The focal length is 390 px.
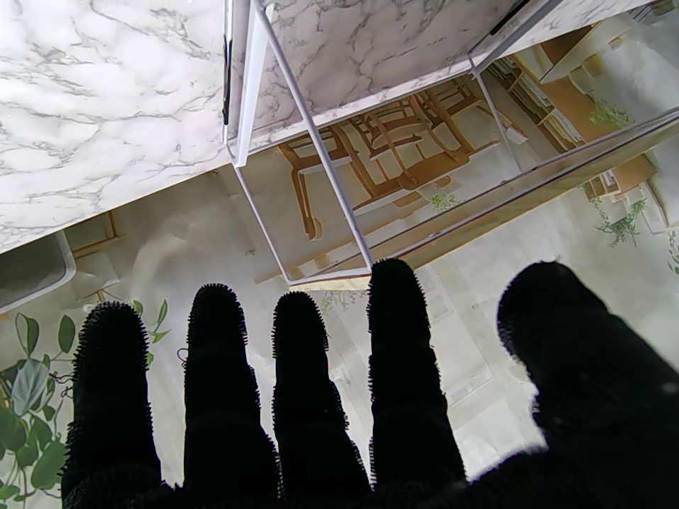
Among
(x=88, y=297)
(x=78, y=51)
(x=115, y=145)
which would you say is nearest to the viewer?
(x=78, y=51)

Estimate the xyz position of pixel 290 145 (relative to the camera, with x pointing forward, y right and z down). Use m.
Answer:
(0.802, -0.103, -0.225)

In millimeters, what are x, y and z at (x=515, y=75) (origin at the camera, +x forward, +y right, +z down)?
(1018, 450, -460)

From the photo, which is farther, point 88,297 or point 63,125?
point 88,297

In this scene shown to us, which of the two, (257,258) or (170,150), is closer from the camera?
(170,150)

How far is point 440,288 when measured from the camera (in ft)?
2.530

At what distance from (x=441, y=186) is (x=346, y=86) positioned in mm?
480

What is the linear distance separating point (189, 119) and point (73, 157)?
0.099 m

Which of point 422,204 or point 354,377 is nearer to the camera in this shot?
point 354,377

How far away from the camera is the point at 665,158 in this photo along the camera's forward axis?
3.349 feet

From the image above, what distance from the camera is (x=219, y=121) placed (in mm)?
371

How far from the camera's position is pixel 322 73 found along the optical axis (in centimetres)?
37.9

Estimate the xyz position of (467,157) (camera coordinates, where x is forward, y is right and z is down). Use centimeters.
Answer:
(90.5, 29.1, -22.3)

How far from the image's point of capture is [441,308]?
762 mm

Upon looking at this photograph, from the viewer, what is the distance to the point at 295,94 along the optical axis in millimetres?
187

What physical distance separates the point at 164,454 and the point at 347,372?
0.326 meters

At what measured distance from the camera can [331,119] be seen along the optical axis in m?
0.519

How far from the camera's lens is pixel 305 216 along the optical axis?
778mm

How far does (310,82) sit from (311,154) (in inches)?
17.14

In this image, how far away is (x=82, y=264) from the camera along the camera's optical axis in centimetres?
63.4

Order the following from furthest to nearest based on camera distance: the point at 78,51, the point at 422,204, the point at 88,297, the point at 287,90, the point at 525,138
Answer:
the point at 525,138, the point at 422,204, the point at 88,297, the point at 287,90, the point at 78,51

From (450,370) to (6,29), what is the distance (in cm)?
74.7

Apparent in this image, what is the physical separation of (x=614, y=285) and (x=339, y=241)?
63.4cm
